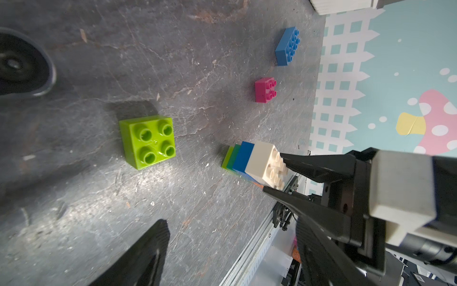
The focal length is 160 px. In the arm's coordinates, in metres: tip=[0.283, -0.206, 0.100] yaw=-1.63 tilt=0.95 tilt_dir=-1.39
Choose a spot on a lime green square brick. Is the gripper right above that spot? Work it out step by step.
Lime green square brick: at (146, 133)
Going straight down, the gripper lands at: (152, 181)
Gap right in the picture ~ -0.010 m
Gap up in the picture ~ 0.048 m
Picture right, in the arm's axes = (cos(yaw), sin(yaw)) = (cos(-1.63), sin(-1.63)) = (-0.059, -0.998)
Picture up, in the arm's axes = (-sin(yaw), cos(yaw)) = (0.998, -0.059)
Move = gap right * picture right + gap up * picture up = -0.010 * (-0.059, -0.998) + 0.048 * (0.998, -0.059) = (0.048, 0.007) m
Goal = tip + move = (0.283, -0.206) + (0.048, 0.007) = (0.331, -0.199) m
Distance to move = sqrt(0.048**2 + 0.007**2) = 0.049 m
Lined up (within 0.02 m)? 0.049 >= 0.02, so no
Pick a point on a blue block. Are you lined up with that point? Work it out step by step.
Blue block: at (289, 42)
Going straight down, the gripper lands at: (152, 181)
Gap right in the picture ~ 0.262 m
Gap up in the picture ~ 0.155 m
Picture right, in the arm's axes = (cos(yaw), sin(yaw)) = (cos(-1.63), sin(-1.63)) = (-0.059, -0.998)
Picture up, in the arm's axes = (-sin(yaw), cos(yaw)) = (0.998, -0.059)
Move = gap right * picture right + gap up * picture up = 0.262 * (-0.059, -0.998) + 0.155 * (0.998, -0.059) = (0.139, -0.271) m
Goal = tip + move = (0.283, -0.206) + (0.139, -0.271) = (0.422, -0.477) m
Distance to move = sqrt(0.139**2 + (-0.271)**2) = 0.305 m
Lined up (within 0.02 m)? 0.305 >= 0.02, so no
